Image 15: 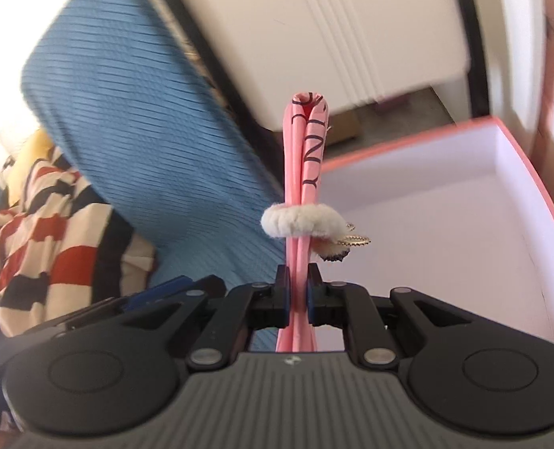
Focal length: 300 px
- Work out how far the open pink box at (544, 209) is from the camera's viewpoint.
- 223 mm
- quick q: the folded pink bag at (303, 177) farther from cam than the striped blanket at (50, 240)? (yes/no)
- no
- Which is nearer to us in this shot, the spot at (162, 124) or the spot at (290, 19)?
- the spot at (290, 19)
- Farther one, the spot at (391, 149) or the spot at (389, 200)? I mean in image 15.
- the spot at (389, 200)
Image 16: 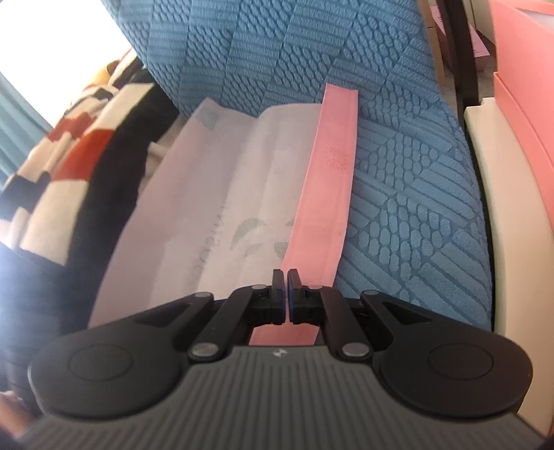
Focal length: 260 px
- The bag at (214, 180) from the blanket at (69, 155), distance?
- 251 mm
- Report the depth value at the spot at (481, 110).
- 190 mm
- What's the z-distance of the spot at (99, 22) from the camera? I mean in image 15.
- 273 mm
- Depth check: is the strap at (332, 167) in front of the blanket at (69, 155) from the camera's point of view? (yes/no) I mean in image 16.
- yes
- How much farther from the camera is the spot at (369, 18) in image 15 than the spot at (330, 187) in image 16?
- 92 mm
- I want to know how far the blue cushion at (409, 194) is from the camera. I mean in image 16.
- 190 mm
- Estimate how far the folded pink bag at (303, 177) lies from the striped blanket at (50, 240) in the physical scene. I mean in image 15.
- 765 mm
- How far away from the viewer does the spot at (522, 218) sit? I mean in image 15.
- 284 mm
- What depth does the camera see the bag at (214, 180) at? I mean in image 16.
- 280 mm
